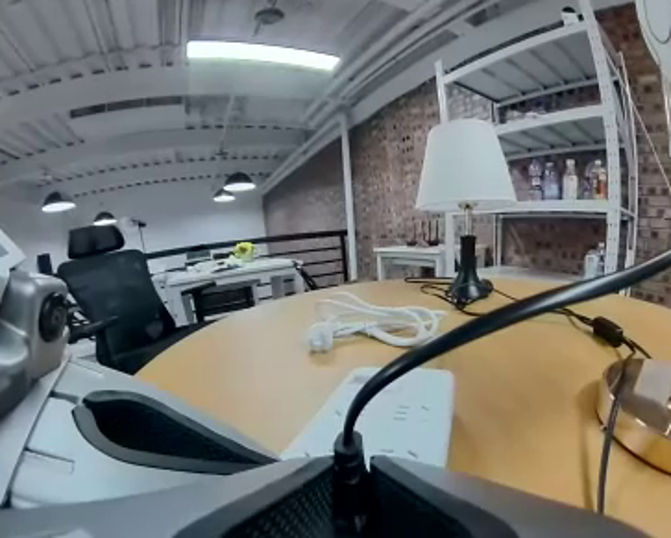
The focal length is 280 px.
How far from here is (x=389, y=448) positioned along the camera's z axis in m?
0.124

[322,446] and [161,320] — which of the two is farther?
[161,320]

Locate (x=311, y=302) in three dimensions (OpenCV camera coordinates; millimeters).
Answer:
(-54, 73, 617)

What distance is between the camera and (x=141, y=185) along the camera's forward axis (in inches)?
182.05

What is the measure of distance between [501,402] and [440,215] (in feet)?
7.401

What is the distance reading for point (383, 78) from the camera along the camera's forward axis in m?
2.570

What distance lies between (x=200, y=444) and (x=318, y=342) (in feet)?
0.800

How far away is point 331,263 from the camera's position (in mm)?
3644

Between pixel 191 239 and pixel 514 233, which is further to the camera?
pixel 191 239

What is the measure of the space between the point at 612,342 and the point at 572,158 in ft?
5.350

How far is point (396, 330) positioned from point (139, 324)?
4.635ft

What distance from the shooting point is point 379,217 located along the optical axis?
117.21 inches

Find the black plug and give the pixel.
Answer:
(352, 500)

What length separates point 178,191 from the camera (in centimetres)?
491.3

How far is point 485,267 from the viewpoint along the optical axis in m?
1.897

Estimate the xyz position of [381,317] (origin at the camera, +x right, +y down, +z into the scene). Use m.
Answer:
(0.066, 0.068, 0.390)

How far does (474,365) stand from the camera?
0.259 metres

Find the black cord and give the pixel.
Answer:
[475,322]

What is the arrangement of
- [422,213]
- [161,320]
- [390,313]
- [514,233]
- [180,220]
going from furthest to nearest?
[180,220] > [422,213] > [514,233] > [161,320] > [390,313]
